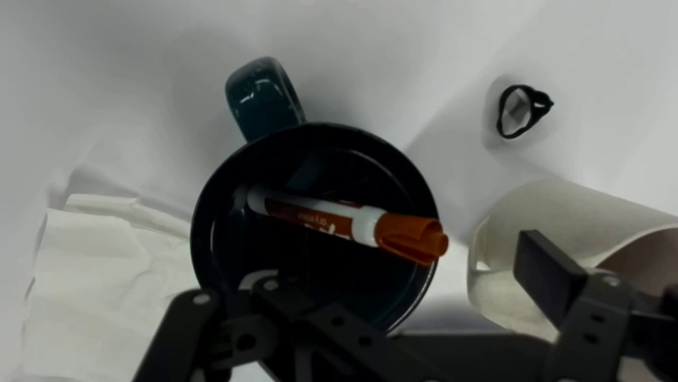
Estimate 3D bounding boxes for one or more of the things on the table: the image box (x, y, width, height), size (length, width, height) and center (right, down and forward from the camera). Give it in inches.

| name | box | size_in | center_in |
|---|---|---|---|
| black ring | [496, 85, 59, 55] | [1.3, 1.0, 0.6] | [4.2, -1.9, 9.3] |

